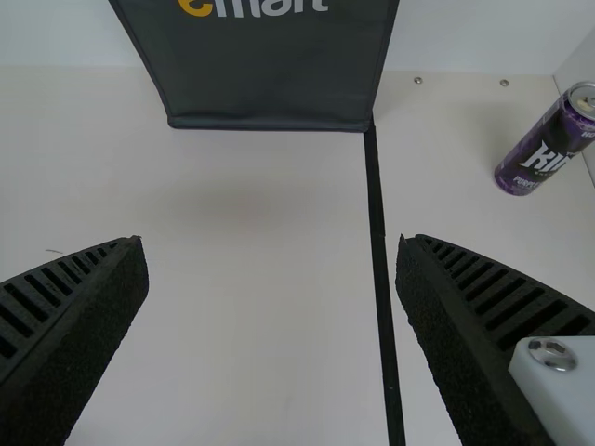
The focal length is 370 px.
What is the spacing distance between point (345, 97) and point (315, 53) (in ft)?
0.266

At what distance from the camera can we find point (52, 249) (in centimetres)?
45.5

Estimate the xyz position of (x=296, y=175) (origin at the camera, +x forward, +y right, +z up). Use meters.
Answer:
(0.507, -0.003, 0.066)

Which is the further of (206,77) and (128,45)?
(128,45)

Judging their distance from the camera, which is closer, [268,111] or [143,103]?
[268,111]

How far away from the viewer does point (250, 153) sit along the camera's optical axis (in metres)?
0.520

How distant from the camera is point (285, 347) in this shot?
0.411 m

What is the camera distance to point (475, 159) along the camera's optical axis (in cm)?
52.6

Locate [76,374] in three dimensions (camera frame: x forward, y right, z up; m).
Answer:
(0.076, -0.047, -0.032)

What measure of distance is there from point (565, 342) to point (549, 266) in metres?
0.482

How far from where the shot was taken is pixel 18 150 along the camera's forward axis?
51.6 centimetres

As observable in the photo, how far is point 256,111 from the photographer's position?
513 millimetres

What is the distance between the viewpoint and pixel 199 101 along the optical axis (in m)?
0.497

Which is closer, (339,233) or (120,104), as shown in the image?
(339,233)

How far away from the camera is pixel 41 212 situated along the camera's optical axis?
0.476m

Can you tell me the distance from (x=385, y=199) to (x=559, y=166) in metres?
0.208

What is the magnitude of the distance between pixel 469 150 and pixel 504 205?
0.316ft
